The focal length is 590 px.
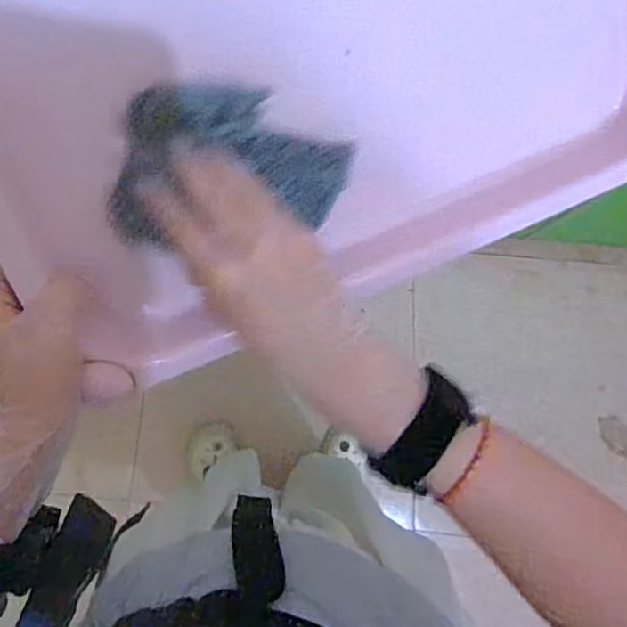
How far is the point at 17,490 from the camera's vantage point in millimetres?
309

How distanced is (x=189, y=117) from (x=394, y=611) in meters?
0.355

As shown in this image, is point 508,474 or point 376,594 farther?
point 376,594

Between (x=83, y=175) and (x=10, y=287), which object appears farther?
(x=83, y=175)

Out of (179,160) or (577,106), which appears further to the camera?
(577,106)

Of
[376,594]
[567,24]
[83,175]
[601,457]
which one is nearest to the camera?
[83,175]

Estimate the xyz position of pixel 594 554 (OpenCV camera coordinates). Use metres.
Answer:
(0.129, 0.108, 0.329)

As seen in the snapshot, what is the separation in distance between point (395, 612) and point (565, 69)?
0.388 m

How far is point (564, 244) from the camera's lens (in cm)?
151.9

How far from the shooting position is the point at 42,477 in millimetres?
324

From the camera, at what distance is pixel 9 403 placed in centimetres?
30.7

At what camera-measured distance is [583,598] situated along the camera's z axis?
322 millimetres

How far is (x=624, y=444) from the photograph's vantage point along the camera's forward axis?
55.88 inches

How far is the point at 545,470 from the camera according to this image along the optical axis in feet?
1.109

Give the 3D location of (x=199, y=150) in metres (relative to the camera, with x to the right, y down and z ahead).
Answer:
(-0.063, -0.091, 0.306)

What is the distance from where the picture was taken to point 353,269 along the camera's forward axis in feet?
1.262

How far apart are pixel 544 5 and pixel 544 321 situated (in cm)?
121.5

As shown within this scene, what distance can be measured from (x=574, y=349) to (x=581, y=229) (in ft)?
0.928

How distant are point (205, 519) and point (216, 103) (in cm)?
31.5

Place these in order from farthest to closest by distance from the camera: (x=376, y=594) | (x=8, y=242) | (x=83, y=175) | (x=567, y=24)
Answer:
(x=376, y=594) → (x=567, y=24) → (x=83, y=175) → (x=8, y=242)

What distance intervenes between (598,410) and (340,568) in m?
1.167

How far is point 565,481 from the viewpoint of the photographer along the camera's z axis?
33.7 cm

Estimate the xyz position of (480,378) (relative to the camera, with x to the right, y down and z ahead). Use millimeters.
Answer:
(373, 126, 1486)
